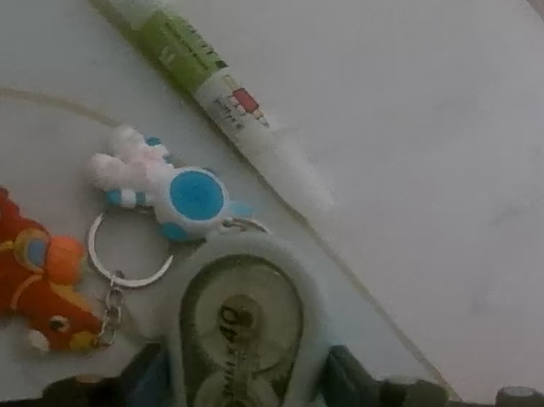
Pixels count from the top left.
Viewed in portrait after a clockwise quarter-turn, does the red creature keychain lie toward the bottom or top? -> Top
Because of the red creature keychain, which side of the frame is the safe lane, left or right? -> Right
